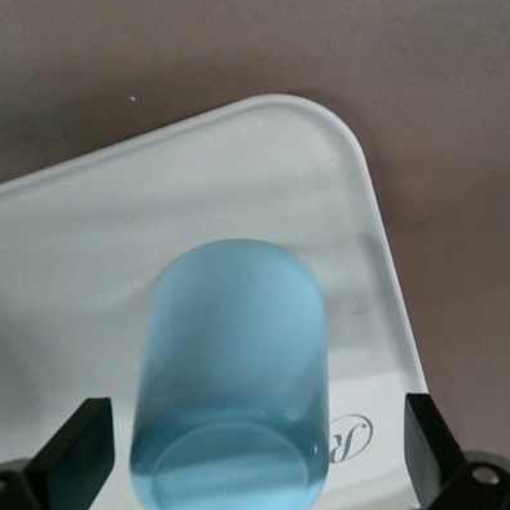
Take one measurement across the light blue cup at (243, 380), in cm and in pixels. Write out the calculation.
True span ≈ 5.7 cm
Endpoints: (140, 380), (328, 380)
Span in pixels = 328 − 140 = 188 px
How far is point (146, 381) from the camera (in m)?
0.145
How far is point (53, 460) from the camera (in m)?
0.115
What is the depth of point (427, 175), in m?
0.201
